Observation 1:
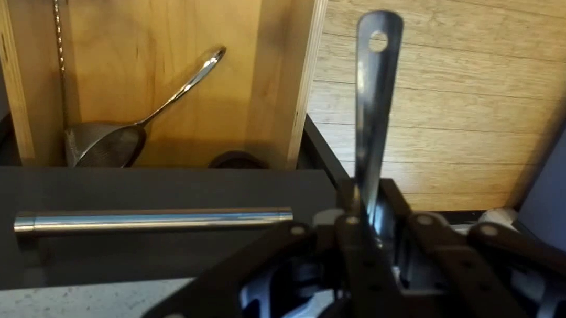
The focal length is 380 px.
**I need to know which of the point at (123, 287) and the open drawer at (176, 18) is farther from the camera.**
open drawer at (176, 18)

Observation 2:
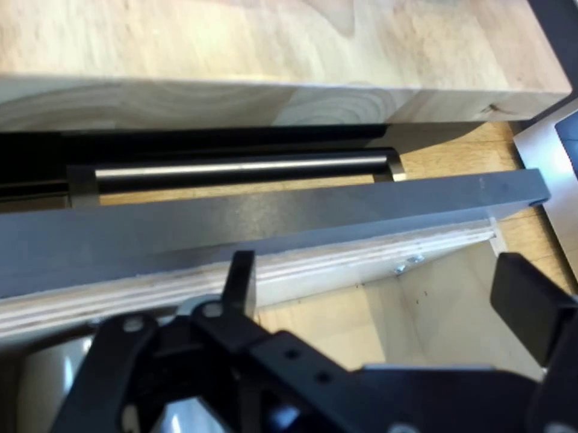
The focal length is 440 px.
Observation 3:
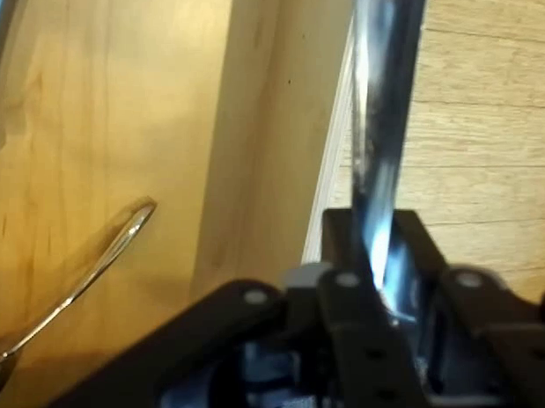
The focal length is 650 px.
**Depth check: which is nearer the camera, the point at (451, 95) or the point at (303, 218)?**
point at (303, 218)

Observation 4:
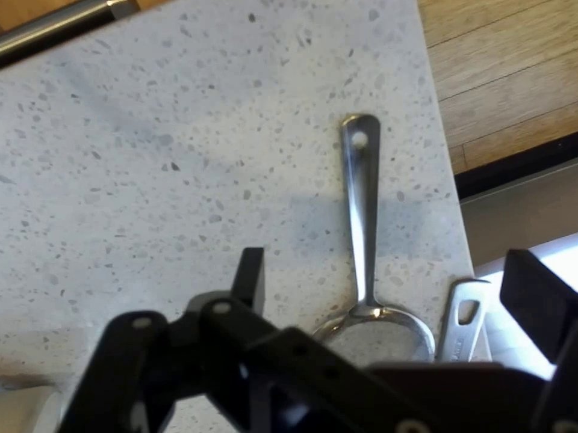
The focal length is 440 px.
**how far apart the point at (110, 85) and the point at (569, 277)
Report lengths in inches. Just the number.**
40.9

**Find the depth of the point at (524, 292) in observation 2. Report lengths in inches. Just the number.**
5.5

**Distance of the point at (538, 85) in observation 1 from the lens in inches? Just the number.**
53.0

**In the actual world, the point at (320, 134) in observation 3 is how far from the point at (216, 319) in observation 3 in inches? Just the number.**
10.3

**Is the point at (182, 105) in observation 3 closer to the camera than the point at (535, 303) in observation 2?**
no

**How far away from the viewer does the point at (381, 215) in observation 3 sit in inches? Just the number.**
6.1

